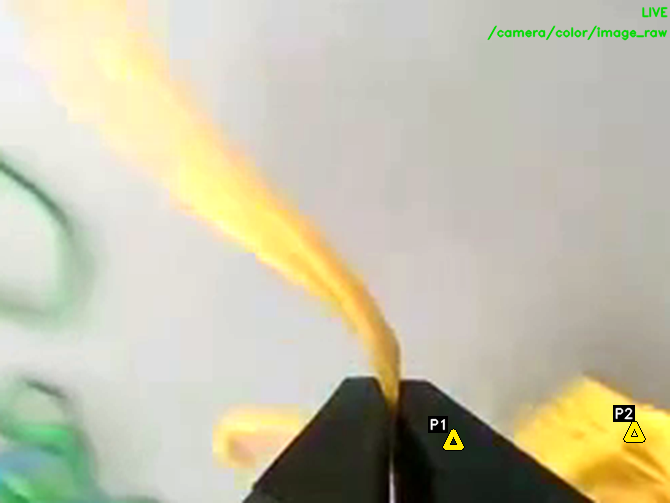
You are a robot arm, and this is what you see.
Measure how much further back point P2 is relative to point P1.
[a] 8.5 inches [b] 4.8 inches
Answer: [a] 8.5 inches
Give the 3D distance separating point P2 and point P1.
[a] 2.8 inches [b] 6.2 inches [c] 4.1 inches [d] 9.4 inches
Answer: [d] 9.4 inches
